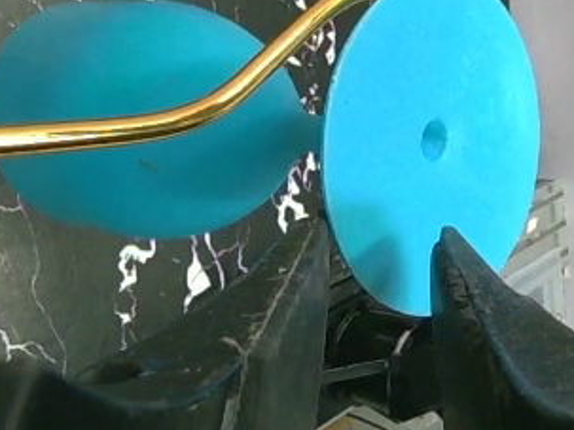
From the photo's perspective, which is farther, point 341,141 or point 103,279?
point 103,279

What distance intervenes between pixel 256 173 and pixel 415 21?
71mm

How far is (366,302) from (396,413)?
8.7 cm

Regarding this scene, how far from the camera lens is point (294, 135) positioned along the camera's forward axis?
201 millimetres

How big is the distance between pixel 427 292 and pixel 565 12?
0.52 meters

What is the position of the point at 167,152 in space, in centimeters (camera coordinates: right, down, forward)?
(-3.0, -1.6, 19.4)

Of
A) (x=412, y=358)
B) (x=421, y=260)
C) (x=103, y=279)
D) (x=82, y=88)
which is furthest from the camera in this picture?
(x=412, y=358)

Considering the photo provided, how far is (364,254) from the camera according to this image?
146 mm

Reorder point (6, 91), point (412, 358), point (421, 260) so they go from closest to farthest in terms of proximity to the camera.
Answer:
point (421, 260) → point (6, 91) → point (412, 358)

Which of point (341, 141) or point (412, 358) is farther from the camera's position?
point (412, 358)

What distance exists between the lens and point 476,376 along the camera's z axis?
75 mm

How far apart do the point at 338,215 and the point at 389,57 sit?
0.03m

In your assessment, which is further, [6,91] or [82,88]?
[6,91]

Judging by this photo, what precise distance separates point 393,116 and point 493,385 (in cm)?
8.5

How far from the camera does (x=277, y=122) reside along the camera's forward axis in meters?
0.20

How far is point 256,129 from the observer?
7.66 inches

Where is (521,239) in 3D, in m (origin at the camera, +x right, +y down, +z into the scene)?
(0.208, 0.022, 0.640)

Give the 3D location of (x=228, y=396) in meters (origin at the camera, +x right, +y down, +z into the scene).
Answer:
(-0.005, 0.016, 0.070)

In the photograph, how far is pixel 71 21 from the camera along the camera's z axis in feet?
0.75

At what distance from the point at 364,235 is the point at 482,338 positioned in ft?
0.20

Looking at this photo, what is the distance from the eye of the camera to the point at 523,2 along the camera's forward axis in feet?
2.06

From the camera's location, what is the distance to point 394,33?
0.14m

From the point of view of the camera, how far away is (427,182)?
0.16 metres
